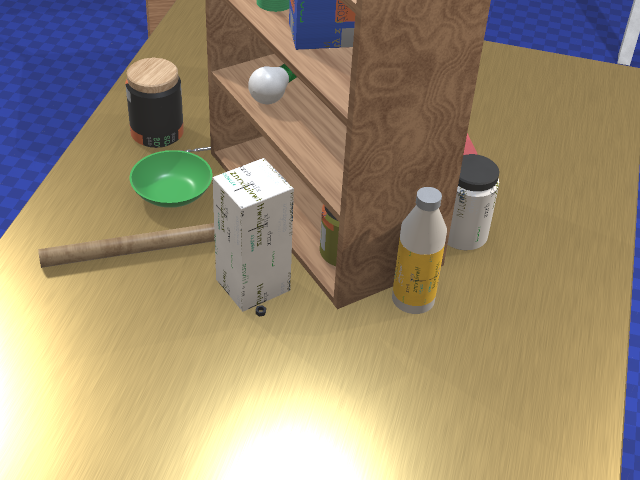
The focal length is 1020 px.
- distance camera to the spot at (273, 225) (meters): 1.25
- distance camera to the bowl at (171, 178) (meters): 1.50
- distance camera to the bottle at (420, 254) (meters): 1.26
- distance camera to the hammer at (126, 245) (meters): 1.37
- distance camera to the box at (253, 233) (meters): 1.24
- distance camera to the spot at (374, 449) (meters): 1.17
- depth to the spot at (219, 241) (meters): 1.30
